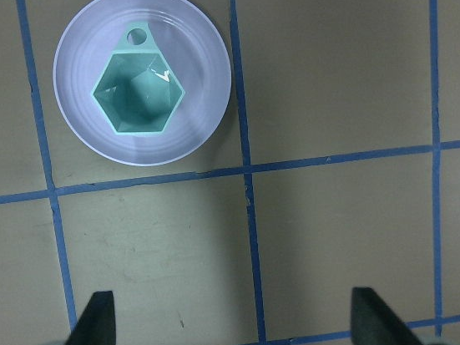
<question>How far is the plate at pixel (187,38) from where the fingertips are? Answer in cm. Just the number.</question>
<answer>35.1</answer>
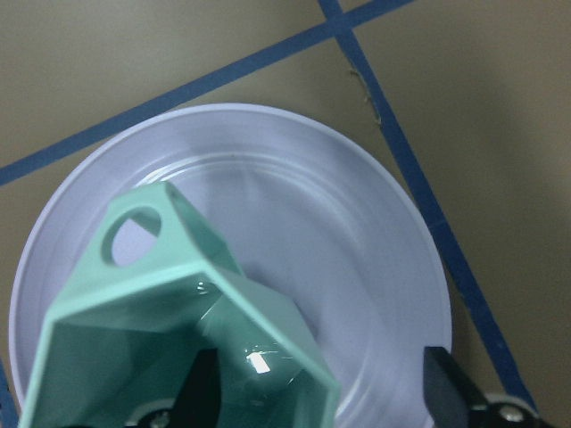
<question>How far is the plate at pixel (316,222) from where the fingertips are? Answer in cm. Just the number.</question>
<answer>6.8</answer>
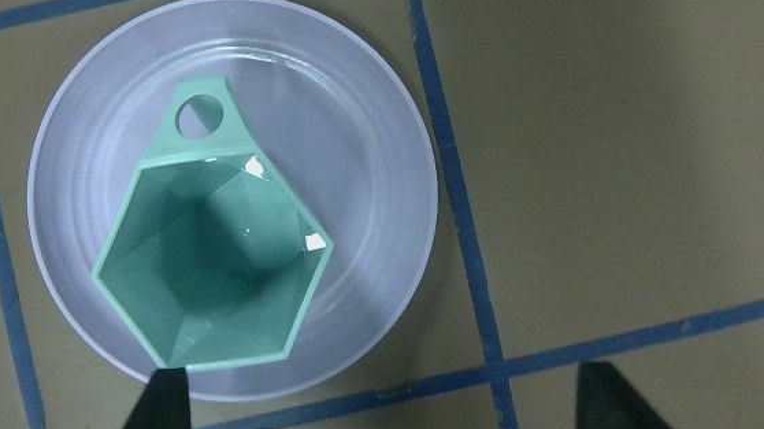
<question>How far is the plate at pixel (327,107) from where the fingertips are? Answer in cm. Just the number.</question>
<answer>18.5</answer>
